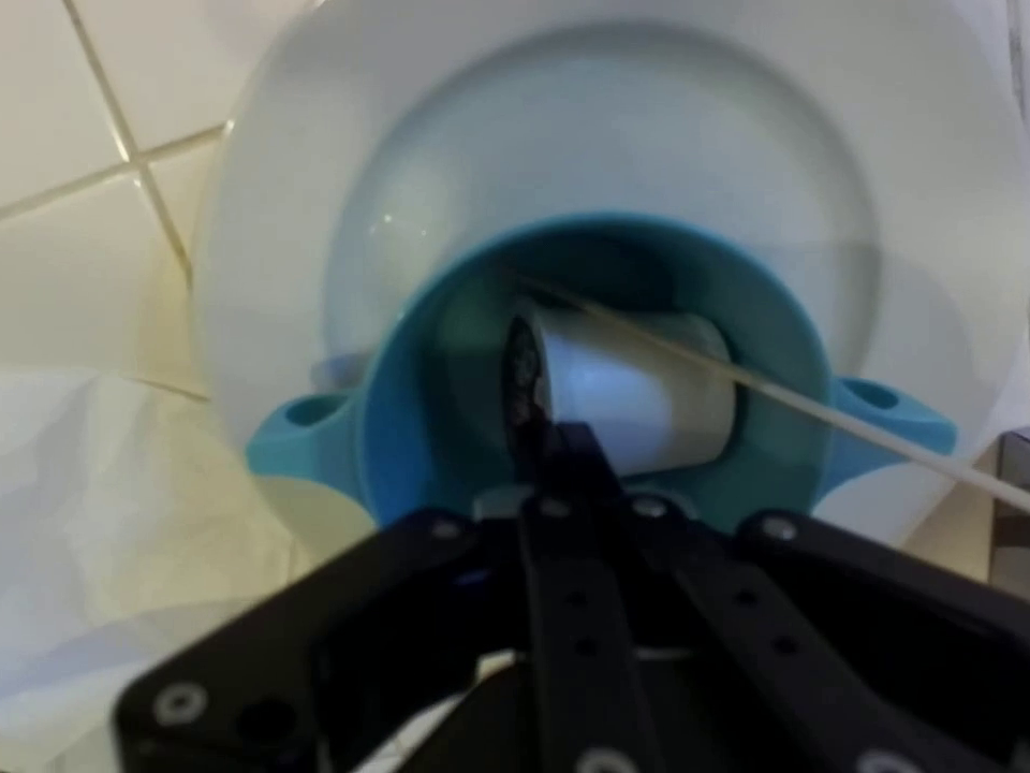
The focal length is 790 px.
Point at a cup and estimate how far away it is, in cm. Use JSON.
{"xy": [364, 452], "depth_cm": 16.5}
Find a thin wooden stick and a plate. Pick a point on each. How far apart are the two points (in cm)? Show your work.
Thin wooden stick: at (750, 382), depth ≈ 17.2 cm
Plate: at (797, 125), depth ≈ 19.1 cm
Difference in the image plane ≈ 6.6 cm
Depth difference = 19.1 - 17.2 = 1.9 cm
Straight-line distance = √(difference in the image plane² + depth difference²) = √(6.6² + 1.9²) = 6.9 cm
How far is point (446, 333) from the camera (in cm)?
21.5
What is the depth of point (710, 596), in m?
0.097
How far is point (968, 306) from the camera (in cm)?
20.1
